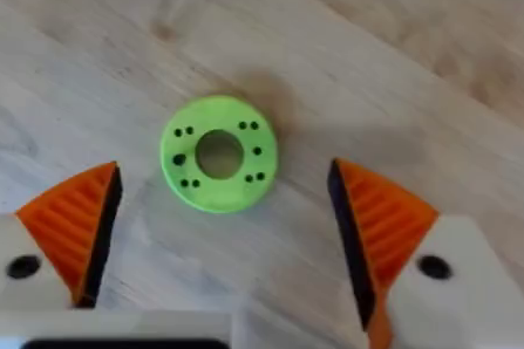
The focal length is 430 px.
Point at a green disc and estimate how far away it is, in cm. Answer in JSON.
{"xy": [217, 118], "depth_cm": 31.9}
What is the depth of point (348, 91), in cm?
33.4
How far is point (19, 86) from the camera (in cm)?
34.0
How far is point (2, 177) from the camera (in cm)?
34.4
